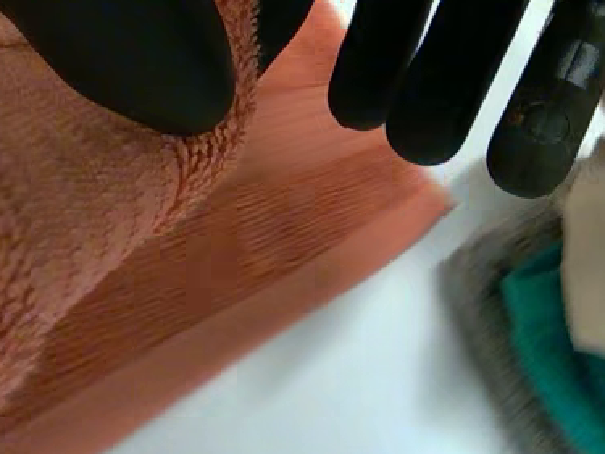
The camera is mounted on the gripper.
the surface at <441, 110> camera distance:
12.4 centimetres
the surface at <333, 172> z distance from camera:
24.6 centimetres
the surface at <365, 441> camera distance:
20.7 centimetres
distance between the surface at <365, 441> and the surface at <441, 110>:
12.3 centimetres
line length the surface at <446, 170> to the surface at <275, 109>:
10.0 centimetres
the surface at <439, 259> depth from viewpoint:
26.7 centimetres
